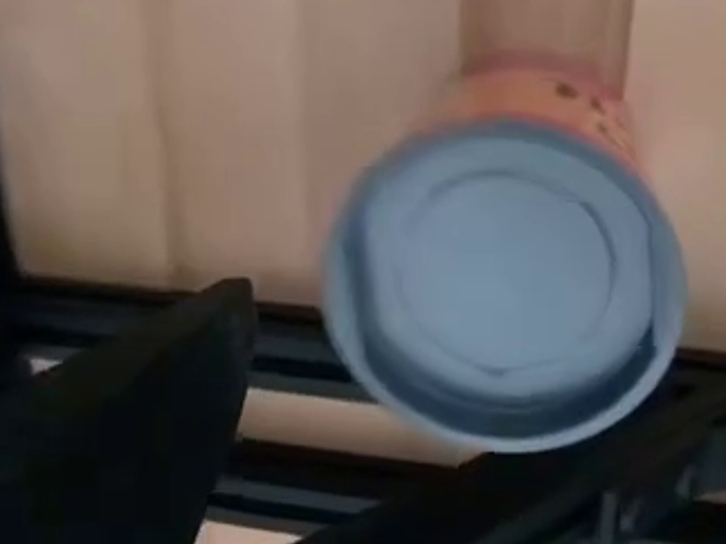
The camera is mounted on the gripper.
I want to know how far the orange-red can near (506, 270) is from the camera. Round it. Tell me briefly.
12 cm or so.
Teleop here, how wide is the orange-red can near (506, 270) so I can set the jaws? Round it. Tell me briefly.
Approximately 6 cm.
